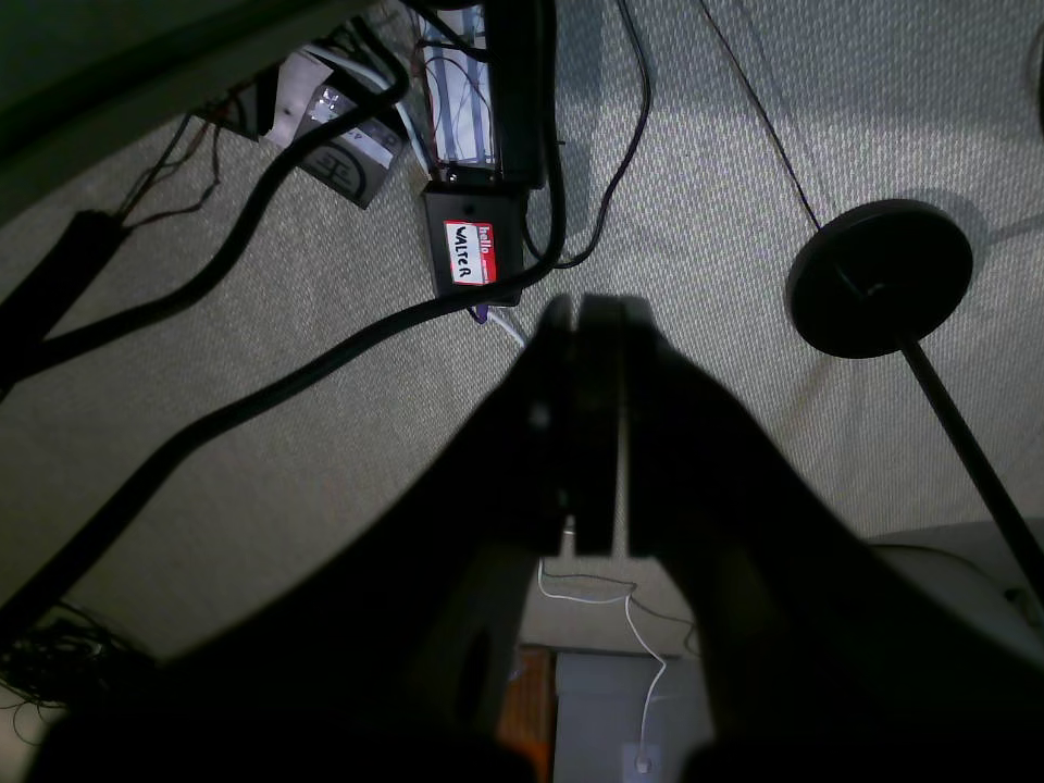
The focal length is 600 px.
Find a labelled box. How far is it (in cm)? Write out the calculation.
Pixel: (471, 253)
Edge pixels: (473, 186), (473, 285)
Size in pixels = 285 − 186 = 99 px
Real size ≈ 9.7 cm
Distance = focal length × real size / size in pixels = 600 × 9.7 / 99 = 58.8 cm
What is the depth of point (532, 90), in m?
0.47
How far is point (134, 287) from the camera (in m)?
0.65
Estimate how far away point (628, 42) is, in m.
0.50
